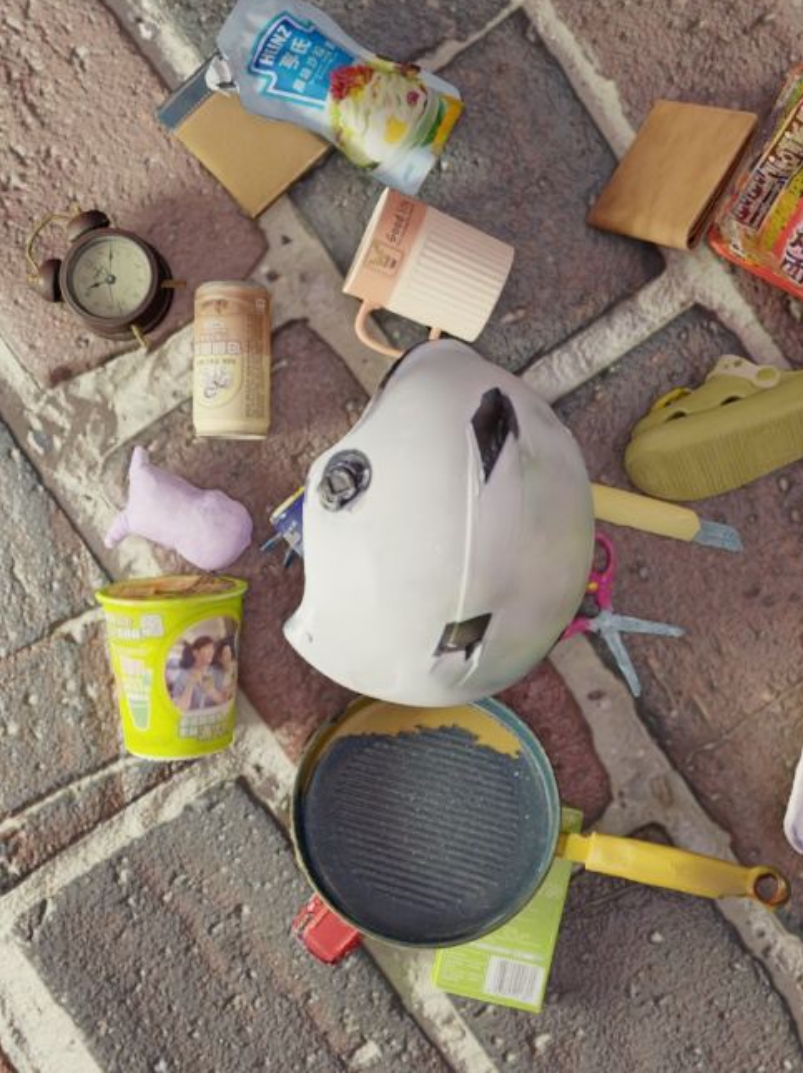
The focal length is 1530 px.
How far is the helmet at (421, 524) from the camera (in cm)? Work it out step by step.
Edge pixels: (439, 339), (439, 707)
Actual size ≈ 25.4 cm
Apparent size = 707 − 339 = 368 px
Depth = focal length × actual size / apparent size = 1530 × 25.4 / 368 = 105.6 cm
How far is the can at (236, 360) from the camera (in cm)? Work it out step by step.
Edge pixels: (232, 281), (231, 440)
Actual size ≈ 12.0 cm
Apparent size = √((232 − 231)² + (440 − 281)²) = 159 px
Depth = focal length × actual size / apparent size = 1530 × 12.0 / 159 = 115.5 cm
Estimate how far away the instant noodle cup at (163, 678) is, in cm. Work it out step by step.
Edge pixels: (171, 576), (171, 760)
Actual size ≈ 13.7 cm
Apparent size = 760 − 576 = 184 px
Depth = focal length × actual size / apparent size = 1530 × 13.7 / 184 = 113.9 cm
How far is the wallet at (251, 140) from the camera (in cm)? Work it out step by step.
Edge pixels: (192, 73), (295, 181)
Actual size ≈ 11.6 cm
Apparent size = √((295 − 192)² + (181 − 73)²) = 149 px
Depth = focal length × actual size / apparent size = 1530 × 11.6 / 149 = 119.1 cm
